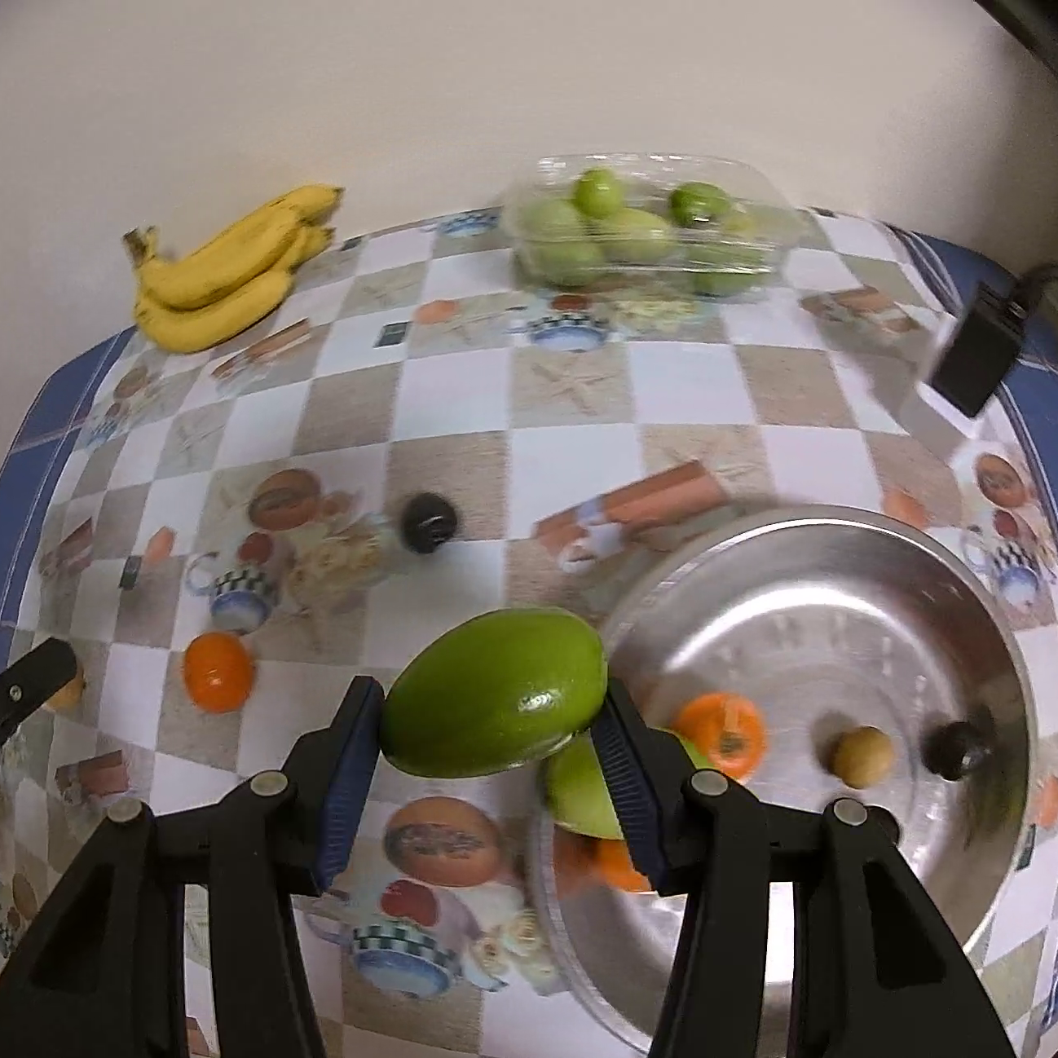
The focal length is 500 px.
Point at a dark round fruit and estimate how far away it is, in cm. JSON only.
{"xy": [430, 522], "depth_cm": 22.0}
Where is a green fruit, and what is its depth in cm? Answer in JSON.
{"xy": [579, 787], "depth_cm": 13.7}
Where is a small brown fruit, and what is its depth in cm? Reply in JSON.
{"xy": [862, 756], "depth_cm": 14.0}
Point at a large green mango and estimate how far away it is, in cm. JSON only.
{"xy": [494, 694], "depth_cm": 9.6}
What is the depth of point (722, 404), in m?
0.233
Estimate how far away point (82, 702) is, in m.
0.255
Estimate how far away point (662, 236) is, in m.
0.226
